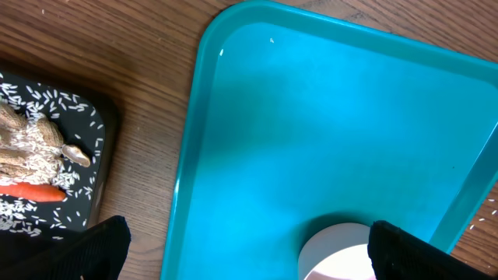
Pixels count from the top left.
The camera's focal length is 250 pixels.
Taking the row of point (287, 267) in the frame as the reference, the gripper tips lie above it.
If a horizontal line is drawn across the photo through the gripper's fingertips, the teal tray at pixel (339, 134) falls above it.
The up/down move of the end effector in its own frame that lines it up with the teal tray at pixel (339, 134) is 1.1 in down.
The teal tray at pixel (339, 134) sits 6.7 in from the gripper's fingertips.
